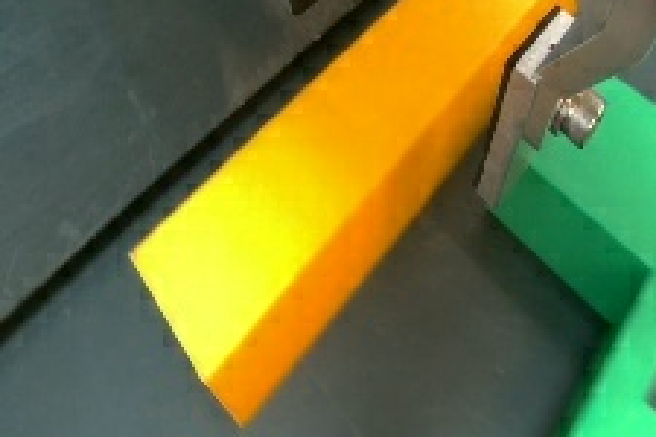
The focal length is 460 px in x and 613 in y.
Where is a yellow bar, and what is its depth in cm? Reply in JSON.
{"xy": [255, 266], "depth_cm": 12.0}
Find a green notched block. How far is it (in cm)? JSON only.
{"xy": [634, 219], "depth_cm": 13.0}
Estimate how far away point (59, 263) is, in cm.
15.4
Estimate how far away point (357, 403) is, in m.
0.139
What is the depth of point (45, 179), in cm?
15.1
